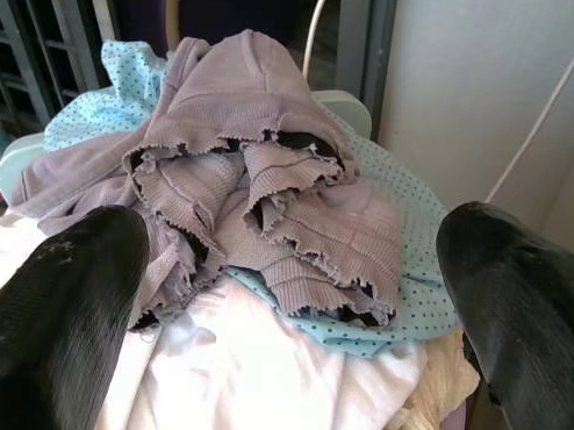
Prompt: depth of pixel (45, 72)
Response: 122.7cm

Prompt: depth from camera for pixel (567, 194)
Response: 87.9cm

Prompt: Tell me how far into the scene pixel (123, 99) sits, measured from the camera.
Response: 34.7cm

